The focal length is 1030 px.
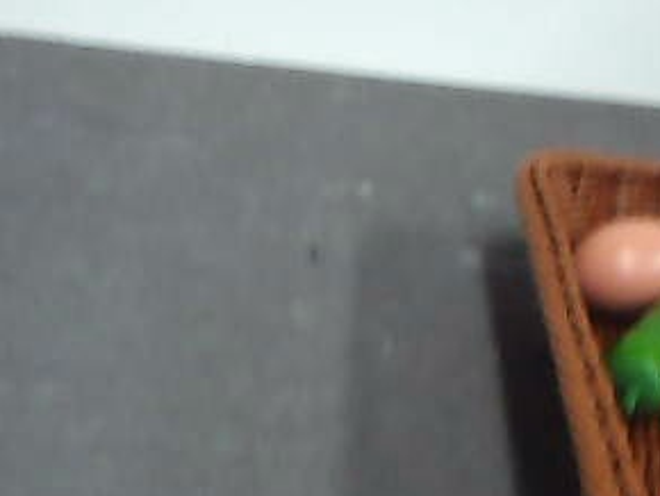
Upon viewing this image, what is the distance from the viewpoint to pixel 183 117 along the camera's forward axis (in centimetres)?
62.6

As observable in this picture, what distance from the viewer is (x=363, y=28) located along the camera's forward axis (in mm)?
722

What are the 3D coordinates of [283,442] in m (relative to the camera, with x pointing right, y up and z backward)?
(-0.017, -0.069, -0.362)

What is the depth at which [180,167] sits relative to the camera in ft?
1.838

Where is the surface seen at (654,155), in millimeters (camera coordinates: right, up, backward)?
(205, 58, -659)

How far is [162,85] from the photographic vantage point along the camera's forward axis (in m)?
0.672

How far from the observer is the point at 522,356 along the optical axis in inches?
16.96

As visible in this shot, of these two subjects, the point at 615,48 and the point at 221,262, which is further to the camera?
the point at 615,48

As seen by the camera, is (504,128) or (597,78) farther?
(597,78)

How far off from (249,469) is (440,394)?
0.294ft

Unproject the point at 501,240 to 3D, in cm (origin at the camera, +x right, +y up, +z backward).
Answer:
(8.7, 0.4, -52.5)

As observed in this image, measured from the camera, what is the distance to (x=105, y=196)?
0.518 metres

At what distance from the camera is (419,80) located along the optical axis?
2.425ft

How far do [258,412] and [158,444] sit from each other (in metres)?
0.041

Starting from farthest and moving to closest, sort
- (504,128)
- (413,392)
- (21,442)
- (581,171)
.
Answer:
(504,128) > (581,171) > (413,392) > (21,442)

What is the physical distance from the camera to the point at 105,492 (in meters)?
0.329

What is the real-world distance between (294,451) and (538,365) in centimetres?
12.2

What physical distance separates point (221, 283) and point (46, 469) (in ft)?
0.459

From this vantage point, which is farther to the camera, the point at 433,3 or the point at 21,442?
the point at 433,3

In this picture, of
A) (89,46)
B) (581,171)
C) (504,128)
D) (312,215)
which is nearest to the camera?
(581,171)

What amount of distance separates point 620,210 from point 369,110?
24.3 centimetres

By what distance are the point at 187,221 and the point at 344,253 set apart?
0.256ft

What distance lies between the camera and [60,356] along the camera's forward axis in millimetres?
394
